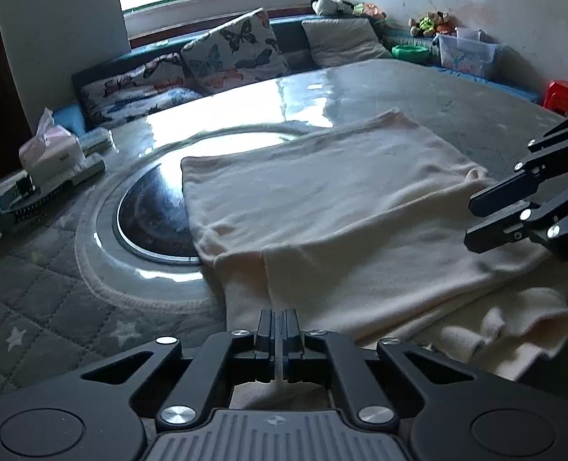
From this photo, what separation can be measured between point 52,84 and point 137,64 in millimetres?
565

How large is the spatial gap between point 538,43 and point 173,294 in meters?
2.39

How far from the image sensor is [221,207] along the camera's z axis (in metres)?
0.30

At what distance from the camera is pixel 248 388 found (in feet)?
0.51

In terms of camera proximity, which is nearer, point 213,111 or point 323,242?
point 323,242

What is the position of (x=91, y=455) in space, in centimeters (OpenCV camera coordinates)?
(-3.2, 3.8, 4.0)

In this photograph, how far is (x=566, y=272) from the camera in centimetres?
18.7

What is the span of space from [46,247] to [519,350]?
404mm

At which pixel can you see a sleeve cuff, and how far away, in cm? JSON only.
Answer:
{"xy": [517, 325], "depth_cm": 15.3}

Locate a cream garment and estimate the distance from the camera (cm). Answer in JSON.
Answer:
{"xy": [344, 198], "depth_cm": 28.9}

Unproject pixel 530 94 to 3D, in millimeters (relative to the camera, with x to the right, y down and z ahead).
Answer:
(1473, -814, 1504)

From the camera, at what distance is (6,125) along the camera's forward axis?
5.196 ft

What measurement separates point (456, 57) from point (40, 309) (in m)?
2.40

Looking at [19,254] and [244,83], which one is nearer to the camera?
[19,254]

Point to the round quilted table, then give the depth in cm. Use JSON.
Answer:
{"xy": [2, 289], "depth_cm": 24.2}

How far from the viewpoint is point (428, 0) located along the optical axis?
1977 millimetres

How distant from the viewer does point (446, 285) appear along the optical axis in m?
0.18

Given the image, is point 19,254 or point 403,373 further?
point 19,254

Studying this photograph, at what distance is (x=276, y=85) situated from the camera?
24.64 inches

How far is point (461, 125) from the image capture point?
40.9 cm

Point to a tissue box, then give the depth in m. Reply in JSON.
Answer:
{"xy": [48, 148], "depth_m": 0.377}

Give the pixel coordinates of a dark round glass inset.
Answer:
(153, 216)
